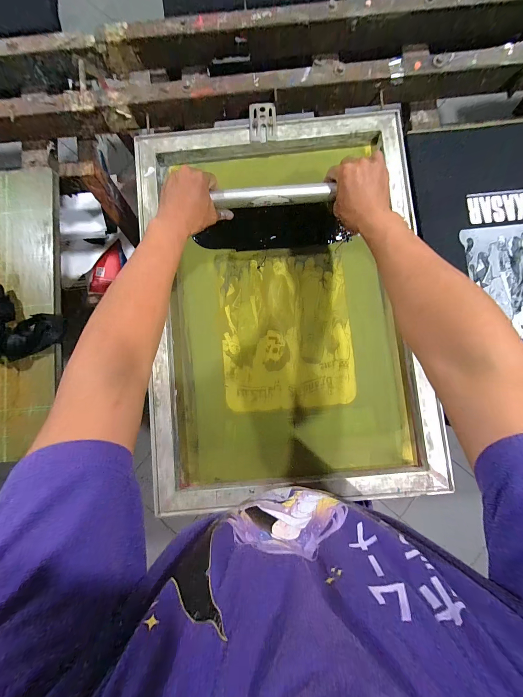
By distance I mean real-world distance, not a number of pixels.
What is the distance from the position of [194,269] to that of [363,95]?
49.2 cm

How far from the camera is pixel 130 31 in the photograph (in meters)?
0.523

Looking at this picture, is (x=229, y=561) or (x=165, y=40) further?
(x=165, y=40)

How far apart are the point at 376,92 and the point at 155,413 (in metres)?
0.763

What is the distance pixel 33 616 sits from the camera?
0.460 feet

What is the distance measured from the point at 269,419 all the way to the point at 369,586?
0.311 meters

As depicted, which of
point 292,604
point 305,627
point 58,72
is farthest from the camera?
point 58,72

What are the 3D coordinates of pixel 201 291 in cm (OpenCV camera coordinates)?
(-11.9, -11.3, 51.9)

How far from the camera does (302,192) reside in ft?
1.377

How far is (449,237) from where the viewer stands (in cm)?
53.6

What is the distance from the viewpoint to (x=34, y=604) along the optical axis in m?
0.143

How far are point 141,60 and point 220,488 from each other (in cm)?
89.1

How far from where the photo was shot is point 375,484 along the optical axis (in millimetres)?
459

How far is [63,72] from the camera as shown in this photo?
0.567 m

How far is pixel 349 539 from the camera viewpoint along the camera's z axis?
25.7 centimetres

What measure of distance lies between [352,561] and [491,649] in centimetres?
9.3

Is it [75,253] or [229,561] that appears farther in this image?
[75,253]

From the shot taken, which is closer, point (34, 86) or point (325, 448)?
point (325, 448)

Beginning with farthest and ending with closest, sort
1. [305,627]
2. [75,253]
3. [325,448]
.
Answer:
[75,253] → [325,448] → [305,627]

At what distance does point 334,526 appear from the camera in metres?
0.283

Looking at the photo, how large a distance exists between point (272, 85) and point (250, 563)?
0.755m

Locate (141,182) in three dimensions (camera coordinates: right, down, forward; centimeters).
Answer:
(-23.6, -32.7, 51.4)

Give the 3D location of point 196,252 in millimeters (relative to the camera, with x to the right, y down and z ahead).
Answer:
(-128, -189, 515)
